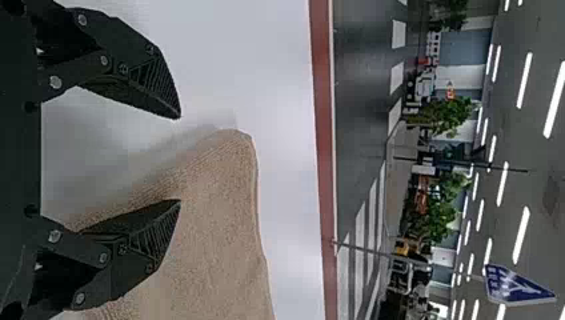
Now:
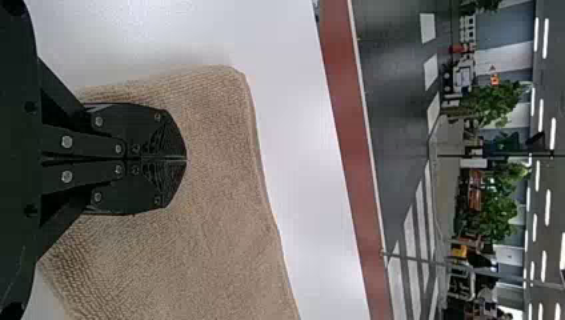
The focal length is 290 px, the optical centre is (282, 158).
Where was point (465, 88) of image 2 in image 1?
[425, 98]
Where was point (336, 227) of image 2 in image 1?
[302, 165]
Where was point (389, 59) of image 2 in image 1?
[361, 57]
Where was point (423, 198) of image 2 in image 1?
[375, 197]
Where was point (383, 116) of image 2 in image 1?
[348, 111]
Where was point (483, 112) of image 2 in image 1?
[437, 122]
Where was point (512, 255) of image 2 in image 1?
[446, 257]
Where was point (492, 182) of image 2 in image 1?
[437, 188]
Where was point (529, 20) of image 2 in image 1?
[485, 45]
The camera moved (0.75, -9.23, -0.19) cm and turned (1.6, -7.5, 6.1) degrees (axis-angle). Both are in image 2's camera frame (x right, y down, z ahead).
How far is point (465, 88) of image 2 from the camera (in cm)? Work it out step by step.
Same point in image 1: (425, 98)
Lens distortion: small
Without the rotation = (425, 98) rotated by (-1.6, 7.5, -6.1) degrees = (467, 84)
Parallax in y = 84 - 88 = -4 px, too small to triangulate
Depth ≈ 818.5 cm
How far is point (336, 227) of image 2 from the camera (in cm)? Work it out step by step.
Same point in image 1: (302, 165)
Lens distortion: small
Without the rotation = (302, 165) rotated by (-1.6, 7.5, -6.1) degrees = (342, 169)
Parallax in y = 169 - 227 = -58 px
Pixels from centre = 169 - 158 = 11 px
Depth = (focal length · move down - pixels from centre · move ahead) / parallax = (290 · (-9.23) - 11 · (-0.19)) / (-58) = (-2676.7 - (-2.09)) / (-58) = -2674.61 / (-58) = 46.1 cm
